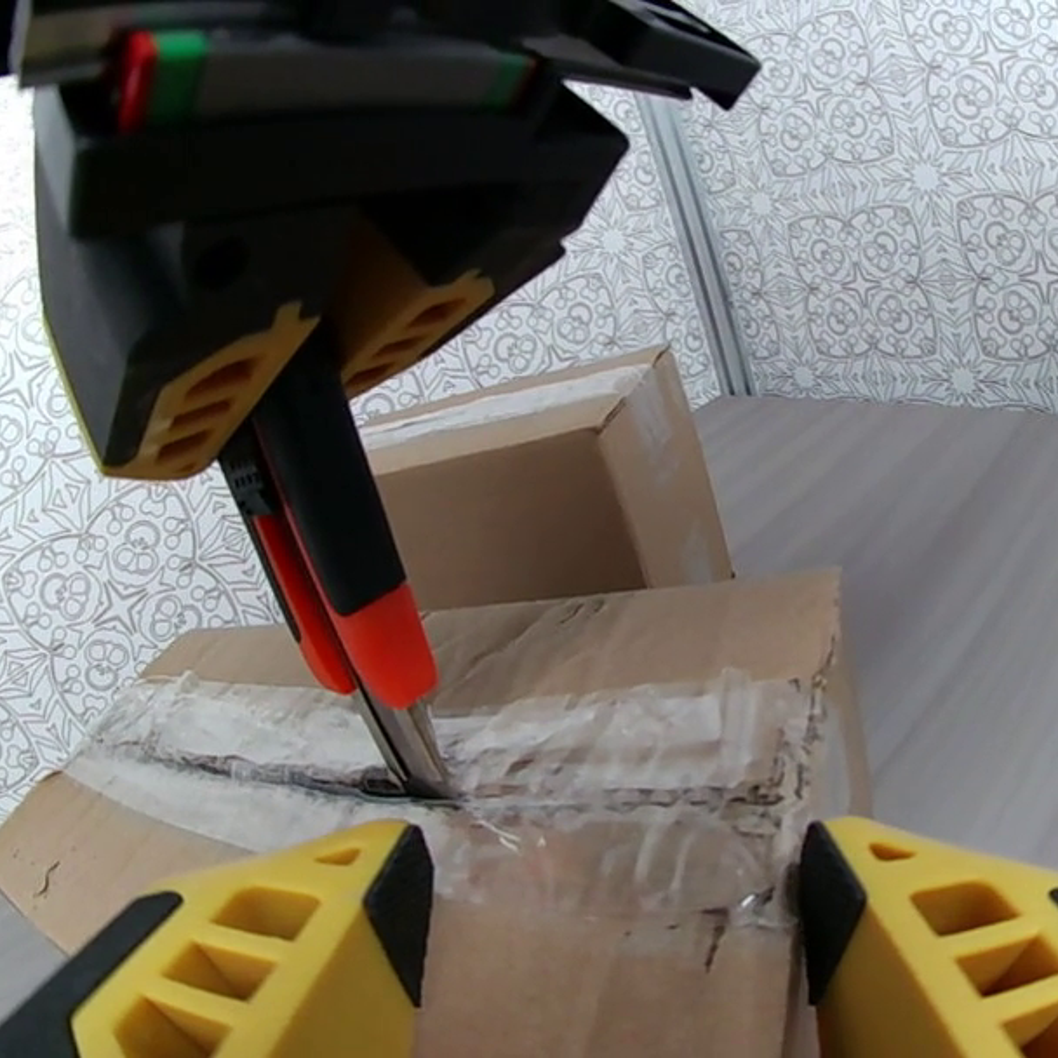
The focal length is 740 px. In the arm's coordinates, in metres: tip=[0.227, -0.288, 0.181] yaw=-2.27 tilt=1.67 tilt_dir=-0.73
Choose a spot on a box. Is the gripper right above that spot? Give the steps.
Box: at (547, 486)
Where the gripper would land: (625, 864)
Error right in the picture ≈ -0.038 m
Error up in the picture ≈ 0.252 m
Picture right, in the arm's axes = (cos(yaw), sin(yaw)) = (cos(-2.27), sin(-2.27)) = (-0.644, -0.765)
Picture up, in the arm's axes = (-sin(yaw), cos(yaw)) = (0.765, -0.644)
Move = error right · picture right + error up · picture up = -0.038 · (-0.644, -0.765) + 0.252 · (0.765, -0.644) = (0.217, -0.133) m
Target = tip + move = (0.227, -0.288) + (0.217, -0.133) = (0.444, -0.421) m
Distance to move = √(0.217² + (-0.133)²) = 0.255 m
Lined up (within 0.02 m)? 0.255 ≥ 0.02, so no
